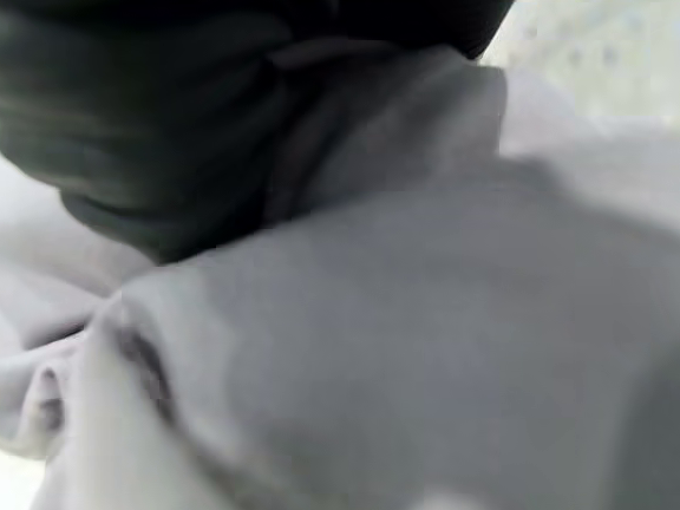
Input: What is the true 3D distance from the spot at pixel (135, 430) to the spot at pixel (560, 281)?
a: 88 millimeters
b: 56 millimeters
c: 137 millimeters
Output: a
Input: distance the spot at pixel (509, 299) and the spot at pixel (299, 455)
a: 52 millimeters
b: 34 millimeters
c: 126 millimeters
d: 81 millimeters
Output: a
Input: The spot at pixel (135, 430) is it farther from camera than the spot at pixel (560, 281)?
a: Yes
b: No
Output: b
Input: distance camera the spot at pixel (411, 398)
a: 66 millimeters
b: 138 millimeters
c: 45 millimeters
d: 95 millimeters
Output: a
